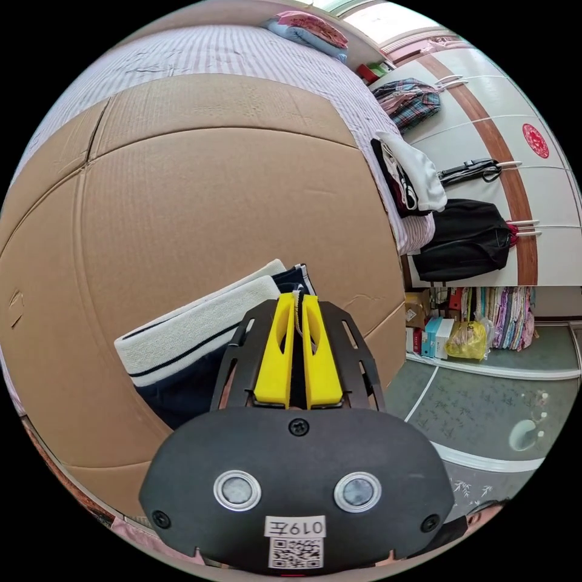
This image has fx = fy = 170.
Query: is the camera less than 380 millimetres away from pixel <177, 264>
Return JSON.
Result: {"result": true}
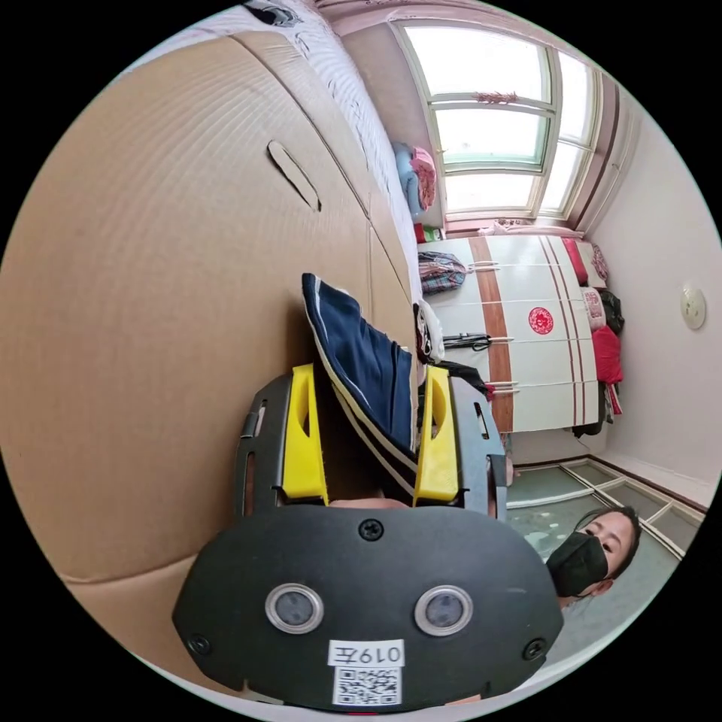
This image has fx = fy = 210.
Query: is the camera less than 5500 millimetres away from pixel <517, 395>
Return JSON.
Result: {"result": true}
